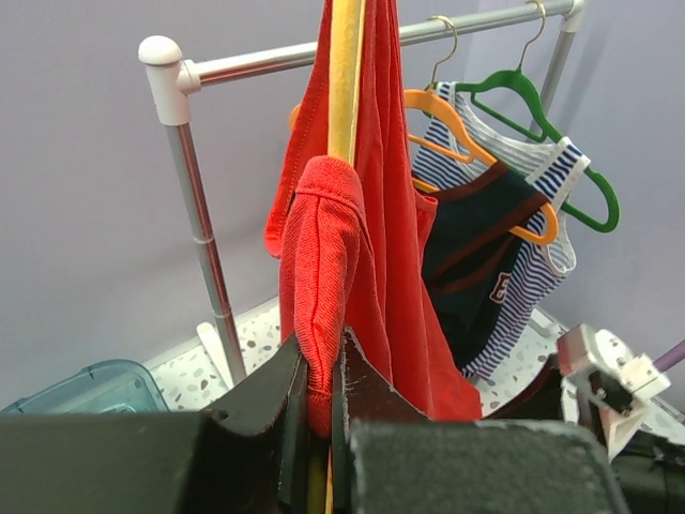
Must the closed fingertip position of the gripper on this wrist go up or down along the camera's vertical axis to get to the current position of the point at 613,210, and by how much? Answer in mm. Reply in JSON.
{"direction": "up", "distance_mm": 84}

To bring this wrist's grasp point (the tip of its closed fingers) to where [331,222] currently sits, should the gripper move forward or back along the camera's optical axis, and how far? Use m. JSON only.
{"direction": "back", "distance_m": 0.041}

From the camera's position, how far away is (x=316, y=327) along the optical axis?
0.345 feet

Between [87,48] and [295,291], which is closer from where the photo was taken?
[295,291]

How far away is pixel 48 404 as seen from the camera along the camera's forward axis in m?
0.643

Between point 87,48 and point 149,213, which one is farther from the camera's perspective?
point 149,213

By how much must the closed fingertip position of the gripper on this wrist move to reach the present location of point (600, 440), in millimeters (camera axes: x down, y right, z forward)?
(93, 173, 121)

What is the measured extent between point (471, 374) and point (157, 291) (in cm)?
56.4

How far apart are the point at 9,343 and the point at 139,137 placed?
0.365 m

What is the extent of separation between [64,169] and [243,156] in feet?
0.805

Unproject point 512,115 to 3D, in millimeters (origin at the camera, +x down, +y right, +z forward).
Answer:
(-276, 310, 789)

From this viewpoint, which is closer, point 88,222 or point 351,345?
point 351,345

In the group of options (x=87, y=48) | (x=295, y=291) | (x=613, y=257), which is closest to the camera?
(x=295, y=291)

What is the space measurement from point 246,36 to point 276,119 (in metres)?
0.135

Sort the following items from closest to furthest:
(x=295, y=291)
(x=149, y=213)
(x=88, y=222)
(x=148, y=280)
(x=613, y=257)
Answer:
(x=295, y=291), (x=88, y=222), (x=149, y=213), (x=148, y=280), (x=613, y=257)

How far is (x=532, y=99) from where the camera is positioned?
53.9 centimetres

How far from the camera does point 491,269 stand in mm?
606

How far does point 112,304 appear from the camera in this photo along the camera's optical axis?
67.6cm

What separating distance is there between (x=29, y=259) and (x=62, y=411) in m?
0.267

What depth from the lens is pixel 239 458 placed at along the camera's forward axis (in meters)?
0.043

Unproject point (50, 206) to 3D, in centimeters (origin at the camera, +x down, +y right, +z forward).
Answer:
(-7.0, -38.7, 53.5)

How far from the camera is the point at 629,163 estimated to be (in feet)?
2.177

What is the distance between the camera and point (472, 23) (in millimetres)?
448

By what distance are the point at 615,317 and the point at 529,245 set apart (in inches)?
14.61

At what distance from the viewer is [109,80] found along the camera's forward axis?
0.489m

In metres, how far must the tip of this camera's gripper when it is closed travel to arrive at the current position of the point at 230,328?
0.428

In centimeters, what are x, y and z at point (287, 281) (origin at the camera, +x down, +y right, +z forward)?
(0.6, -1.8, 12.0)
